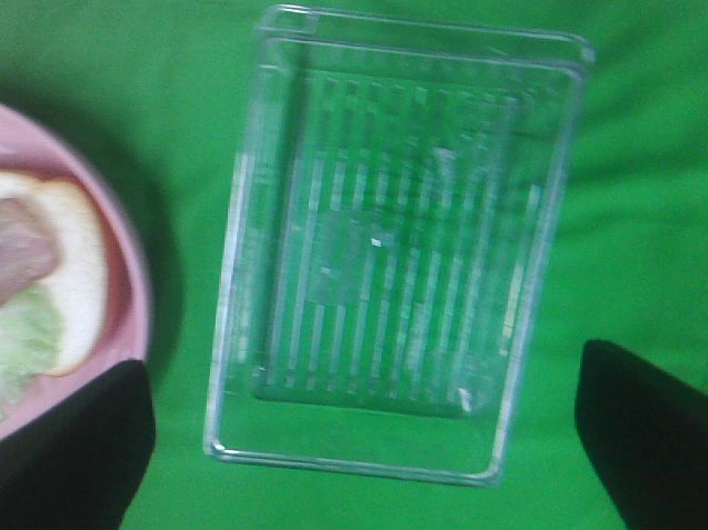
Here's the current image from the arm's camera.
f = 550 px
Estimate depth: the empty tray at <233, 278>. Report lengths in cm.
Depth: 29 cm.
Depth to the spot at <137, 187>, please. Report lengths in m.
Approximately 0.28 m.
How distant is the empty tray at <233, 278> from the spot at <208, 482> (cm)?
Approximately 12 cm.
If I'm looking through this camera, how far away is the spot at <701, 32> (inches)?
The depth is 10 in.
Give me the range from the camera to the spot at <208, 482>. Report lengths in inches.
Close to 12 in.
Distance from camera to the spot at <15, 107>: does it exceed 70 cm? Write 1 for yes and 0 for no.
0
